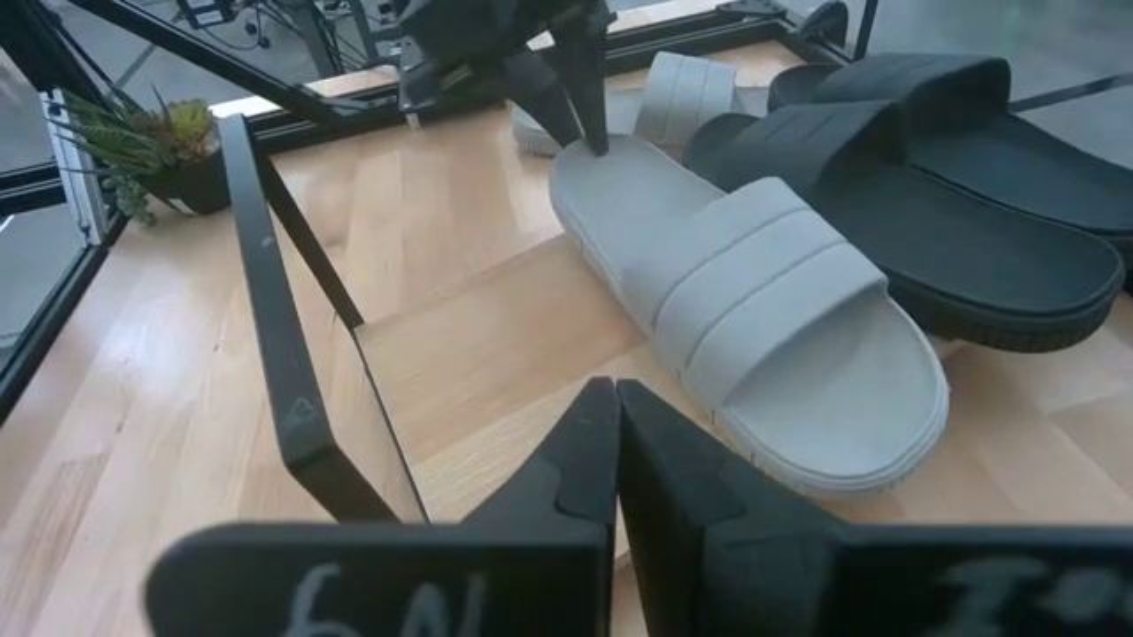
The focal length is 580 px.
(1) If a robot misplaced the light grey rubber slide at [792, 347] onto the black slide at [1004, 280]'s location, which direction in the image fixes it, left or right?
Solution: left
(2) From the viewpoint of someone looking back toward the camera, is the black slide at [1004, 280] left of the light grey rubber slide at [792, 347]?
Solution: yes
